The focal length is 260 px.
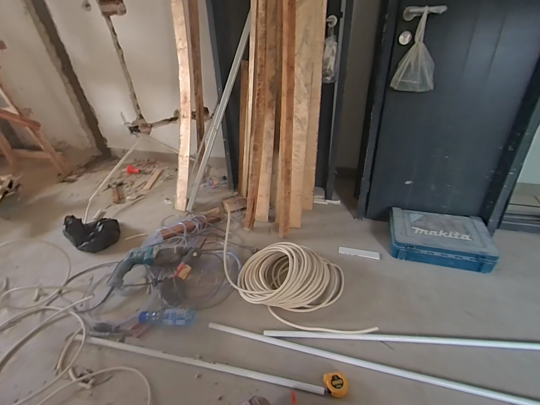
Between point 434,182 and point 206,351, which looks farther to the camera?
point 434,182

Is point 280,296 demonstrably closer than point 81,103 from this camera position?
Yes

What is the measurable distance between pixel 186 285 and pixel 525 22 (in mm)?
1823

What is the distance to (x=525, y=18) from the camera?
3.383 feet

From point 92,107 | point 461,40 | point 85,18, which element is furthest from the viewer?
point 92,107

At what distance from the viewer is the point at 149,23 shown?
5.645 feet

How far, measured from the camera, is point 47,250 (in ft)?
4.593

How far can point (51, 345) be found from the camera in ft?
3.336

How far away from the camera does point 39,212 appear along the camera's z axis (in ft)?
5.746

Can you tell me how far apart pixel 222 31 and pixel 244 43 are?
0.145 metres

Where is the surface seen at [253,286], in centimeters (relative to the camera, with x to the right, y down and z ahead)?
(-6.9, 37.0, 113.5)

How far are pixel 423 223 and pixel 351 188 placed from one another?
0.530 meters

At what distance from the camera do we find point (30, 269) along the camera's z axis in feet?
4.380

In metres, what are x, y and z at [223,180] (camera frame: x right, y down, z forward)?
(-0.352, -0.168, 1.977)

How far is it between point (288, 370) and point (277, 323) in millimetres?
164

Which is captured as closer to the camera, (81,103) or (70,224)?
(70,224)

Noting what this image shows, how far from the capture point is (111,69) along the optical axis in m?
1.966

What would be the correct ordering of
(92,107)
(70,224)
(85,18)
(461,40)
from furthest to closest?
(92,107)
(85,18)
(70,224)
(461,40)

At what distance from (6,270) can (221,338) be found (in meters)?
1.223

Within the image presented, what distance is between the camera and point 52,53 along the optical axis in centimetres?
204.2

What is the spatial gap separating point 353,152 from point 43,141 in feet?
7.825

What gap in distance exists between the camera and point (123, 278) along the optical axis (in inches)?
48.65

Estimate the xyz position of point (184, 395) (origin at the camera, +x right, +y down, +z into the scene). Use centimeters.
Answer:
(-28.1, 63.5, 85.8)
